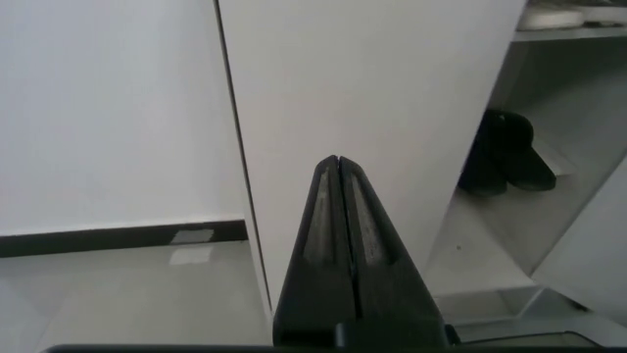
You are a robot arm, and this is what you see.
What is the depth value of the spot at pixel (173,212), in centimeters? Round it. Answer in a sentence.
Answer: In camera coordinates, the spot at pixel (173,212) has a depth of 77 centimeters.
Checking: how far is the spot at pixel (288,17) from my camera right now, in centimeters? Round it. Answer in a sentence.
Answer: The spot at pixel (288,17) is at a depth of 28 centimeters.
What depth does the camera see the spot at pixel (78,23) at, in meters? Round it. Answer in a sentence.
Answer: In camera coordinates, the spot at pixel (78,23) has a depth of 0.50 meters.
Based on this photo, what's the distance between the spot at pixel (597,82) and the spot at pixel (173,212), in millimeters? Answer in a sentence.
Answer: The distance of the spot at pixel (597,82) from the spot at pixel (173,212) is about 856 millimeters.
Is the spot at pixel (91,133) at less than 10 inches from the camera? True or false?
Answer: false
